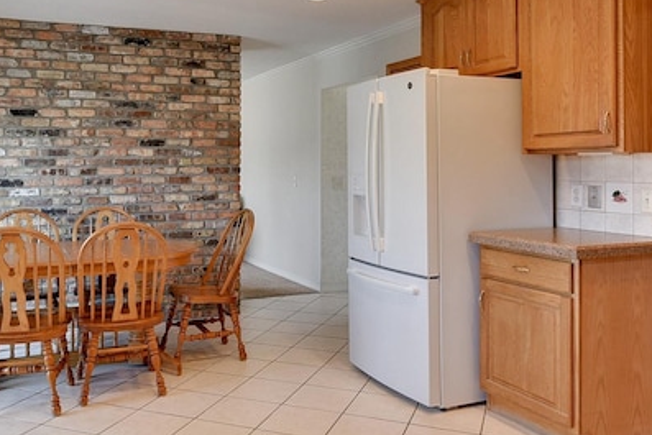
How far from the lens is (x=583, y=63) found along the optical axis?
284cm

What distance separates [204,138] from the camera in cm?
493

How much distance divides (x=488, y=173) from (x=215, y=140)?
2493 mm

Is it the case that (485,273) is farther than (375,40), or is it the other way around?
(375,40)

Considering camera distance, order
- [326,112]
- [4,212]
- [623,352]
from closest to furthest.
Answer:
[623,352], [4,212], [326,112]

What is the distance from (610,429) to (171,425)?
190 cm

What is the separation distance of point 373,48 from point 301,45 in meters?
0.73

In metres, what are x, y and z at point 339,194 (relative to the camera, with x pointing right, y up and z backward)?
(0.12, 0.23, -6.03)

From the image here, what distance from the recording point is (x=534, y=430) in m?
2.97

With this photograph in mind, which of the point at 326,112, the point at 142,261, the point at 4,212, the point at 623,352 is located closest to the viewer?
the point at 623,352

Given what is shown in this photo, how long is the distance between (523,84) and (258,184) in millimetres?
4938

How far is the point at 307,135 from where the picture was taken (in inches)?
246

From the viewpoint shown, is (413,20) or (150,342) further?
(413,20)

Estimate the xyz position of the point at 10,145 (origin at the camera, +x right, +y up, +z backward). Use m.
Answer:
(-2.27, 0.52, -4.32)

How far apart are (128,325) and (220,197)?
6.44 feet

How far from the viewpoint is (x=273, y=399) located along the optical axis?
3.30 metres

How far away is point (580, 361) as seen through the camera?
2.66 metres

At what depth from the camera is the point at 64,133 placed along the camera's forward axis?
4.46 metres

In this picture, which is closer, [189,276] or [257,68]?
[189,276]

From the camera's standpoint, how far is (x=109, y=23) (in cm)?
444

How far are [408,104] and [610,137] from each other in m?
0.92

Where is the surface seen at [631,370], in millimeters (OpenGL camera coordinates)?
(1280, -636, -2791)

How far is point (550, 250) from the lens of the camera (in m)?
2.71
